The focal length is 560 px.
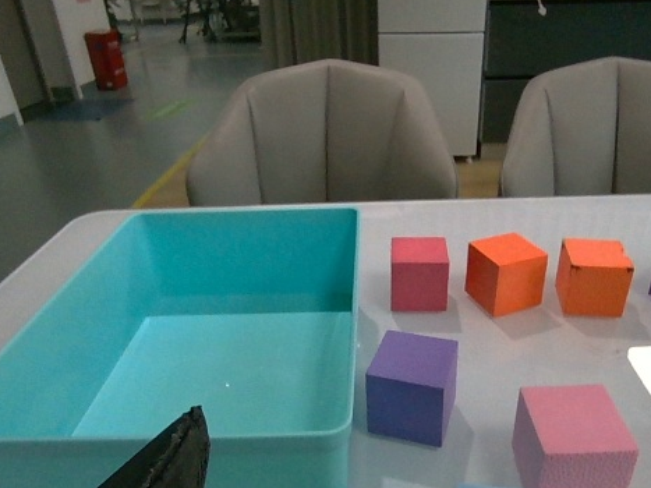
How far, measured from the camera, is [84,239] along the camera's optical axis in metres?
0.803

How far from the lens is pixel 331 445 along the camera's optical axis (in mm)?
299

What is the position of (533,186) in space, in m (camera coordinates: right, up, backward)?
(0.372, 0.103, -0.979)

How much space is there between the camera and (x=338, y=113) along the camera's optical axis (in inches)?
41.93

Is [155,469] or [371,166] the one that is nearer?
[155,469]

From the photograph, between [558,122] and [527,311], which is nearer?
[527,311]

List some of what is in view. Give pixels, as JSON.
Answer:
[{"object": "red bin", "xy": [106, 57]}, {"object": "dark counter", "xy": [621, 20]}, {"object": "dark curtain", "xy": [321, 0]}, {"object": "white drawer cabinet", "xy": [432, 6]}, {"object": "grey floor", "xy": [36, 168]}]

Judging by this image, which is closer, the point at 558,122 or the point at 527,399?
the point at 527,399

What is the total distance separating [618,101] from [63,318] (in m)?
0.994

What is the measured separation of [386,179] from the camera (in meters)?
1.035

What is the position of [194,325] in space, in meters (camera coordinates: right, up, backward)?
(-0.135, -0.085, -0.584)

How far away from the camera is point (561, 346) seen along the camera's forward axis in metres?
0.513

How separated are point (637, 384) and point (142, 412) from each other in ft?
1.402

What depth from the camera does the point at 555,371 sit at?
0.481 metres

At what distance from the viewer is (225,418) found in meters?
0.457

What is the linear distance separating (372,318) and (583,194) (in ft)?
2.138

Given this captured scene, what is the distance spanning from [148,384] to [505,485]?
1.040ft

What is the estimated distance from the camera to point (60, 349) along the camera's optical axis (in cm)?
44.4
